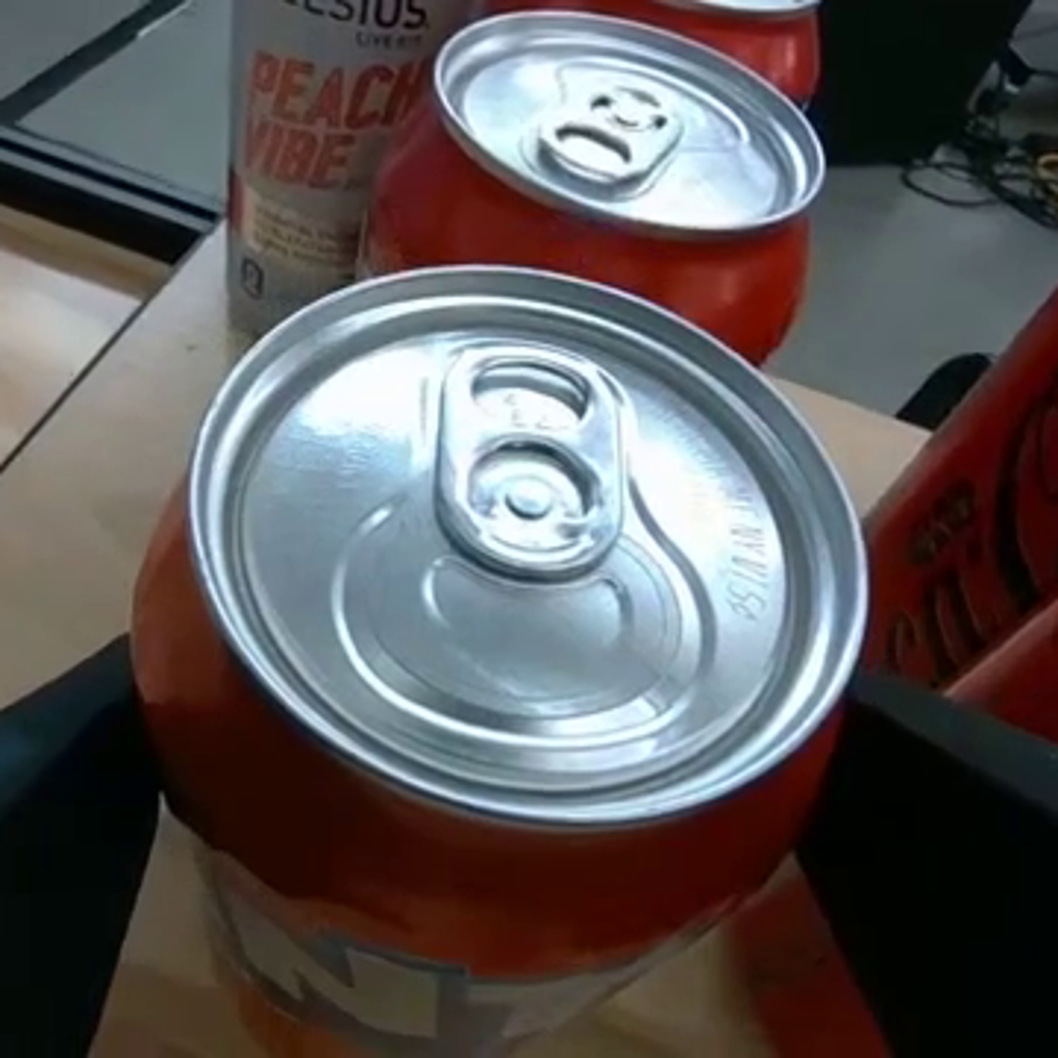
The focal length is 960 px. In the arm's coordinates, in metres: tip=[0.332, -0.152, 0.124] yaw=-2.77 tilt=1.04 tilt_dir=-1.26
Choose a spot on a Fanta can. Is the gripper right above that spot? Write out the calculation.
Fanta can: pixel (489, 677)
Where the gripper would land: (491, 684)
Error right in the picture ≈ -0.007 m
Error up in the picture ≈ -0.019 m
Picture right, in the arm's axes = (cos(yaw), sin(yaw)) = (cos(-2.77), sin(-2.77)) = (-0.932, -0.363)
Picture up, in the arm's axes = (-sin(yaw), cos(yaw)) = (0.363, -0.932)
Move = error right * picture right + error up * picture up = -0.007 * (-0.932, -0.363) + (-0.019) * (0.363, -0.932) = (0.000, 0.020) m
Goal = tip + move = (0.332, -0.152) + (0.000, 0.020) = (0.332, -0.132) m
Distance to move = sqrt(0.000^2 + 0.020^2) = 0.02000 m
Lined up (within 0.02 m)? 0.02000 >= 0.02, so no
